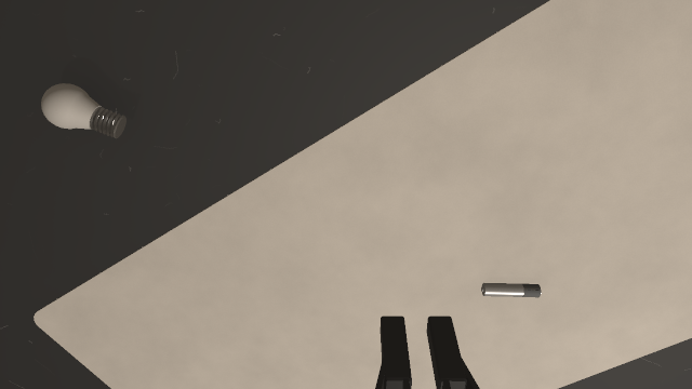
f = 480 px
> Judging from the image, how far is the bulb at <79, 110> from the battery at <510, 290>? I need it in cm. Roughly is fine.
Approx. 34 centimeters
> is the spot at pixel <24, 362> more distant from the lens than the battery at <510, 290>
Yes
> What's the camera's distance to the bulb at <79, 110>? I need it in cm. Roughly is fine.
Approx. 31 centimeters
